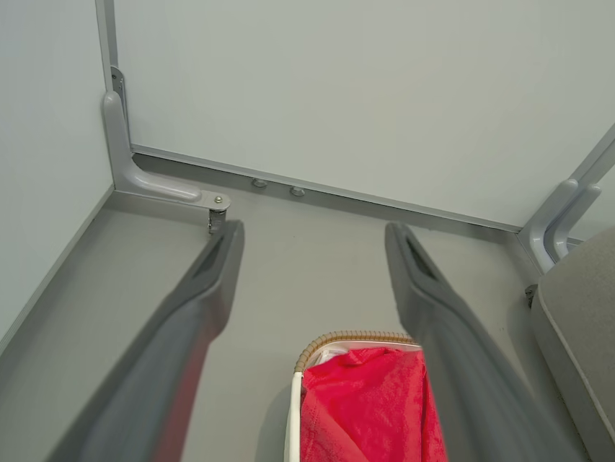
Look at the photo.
whats closer to the camera the surface at column 141, row 450 or the surface at column 192, row 30
Reply in plain English.
That would be the surface at column 141, row 450.

Please identify which of the surface at column 426, row 75 and the surface at column 511, row 188 is nearest the camera. Reply in plain English.
The surface at column 426, row 75, it seems.

please estimate depth for the surface at column 557, row 183
In centimeters, please. Reply in plain English.
Estimated at 77.6 centimeters.

For this image, determine the depth of the surface at column 316, row 276. In centimeters, please. Reply in plain English.
The surface at column 316, row 276 sits about 69.9 centimeters away.

Is the surface at column 516, row 401 less than 10 centimeters from the camera?
Yes

how far the surface at column 426, row 75 from the surface at column 141, row 450
In centimeters, please. Reply in plain English.
Best guess: 68.4 centimeters.

How far is the surface at column 192, row 30 away from the surface at column 516, row 401 in centimeters? Reply in plain English.
Roughly 66.0 centimeters.

